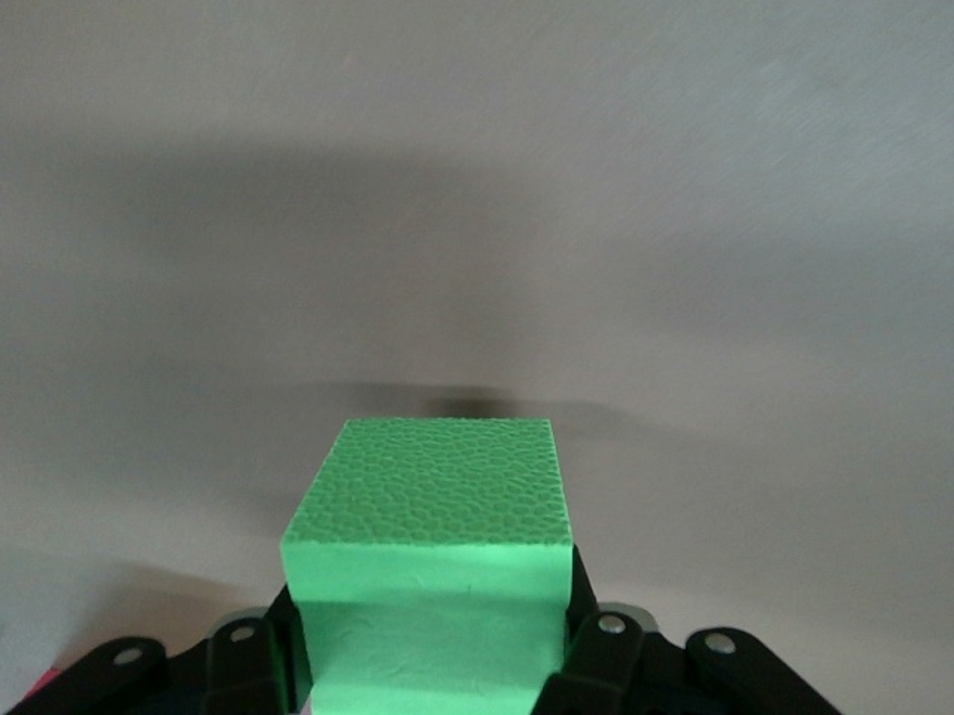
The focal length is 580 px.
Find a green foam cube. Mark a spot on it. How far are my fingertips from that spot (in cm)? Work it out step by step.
Where the fingertips would meet: at (442, 569), depth ≈ 16.4 cm
Green foam cube: at (428, 539), depth ≈ 11.4 cm
Ahead = object depth - fingertip depth = 11.4 - 16.4 = -5.0 cm
Right of the fingertips ≈ 0.0 cm
Down from the fingertips ≈ -2.4 cm
Total distance = √(ahead² + right² + down²) = √((-5.0)² + 0.0² + (-2.4)²) = 5.5 cm
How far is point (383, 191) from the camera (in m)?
0.181
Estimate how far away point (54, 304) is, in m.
0.203
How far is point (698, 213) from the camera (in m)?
0.175
